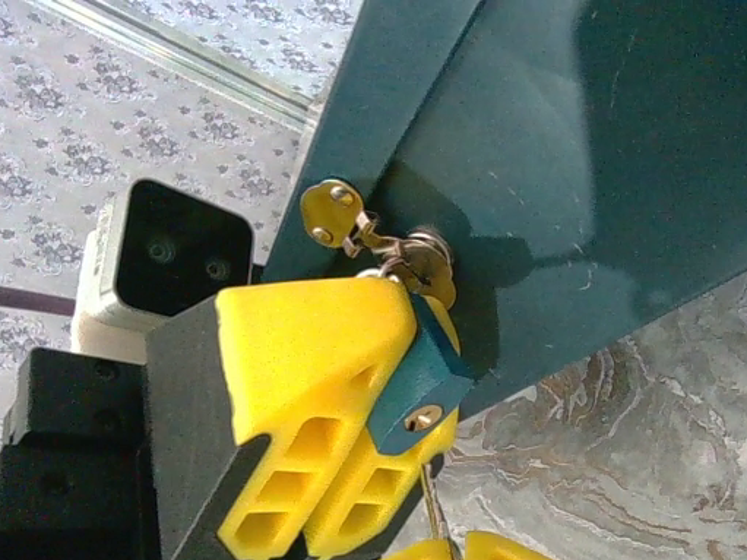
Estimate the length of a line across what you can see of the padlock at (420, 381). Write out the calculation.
Actual size ~ 1.5 cm
Edges: (394, 372), (463, 396)
Apparent size = sqrt((463 - 394)**2 + (396 - 372)**2) = 73 px
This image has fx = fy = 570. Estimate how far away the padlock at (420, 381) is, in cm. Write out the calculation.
Distance from the camera = focal length * actual size / apparent size = 570 * 1.5 / 73 = 11.7 cm
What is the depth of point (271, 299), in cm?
11.4
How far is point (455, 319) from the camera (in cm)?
14.1
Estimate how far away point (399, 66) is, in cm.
9.9
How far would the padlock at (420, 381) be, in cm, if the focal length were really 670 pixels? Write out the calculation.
Distance from the camera = focal length * actual size / apparent size = 670 * 1.5 / 73 = 13.8 cm
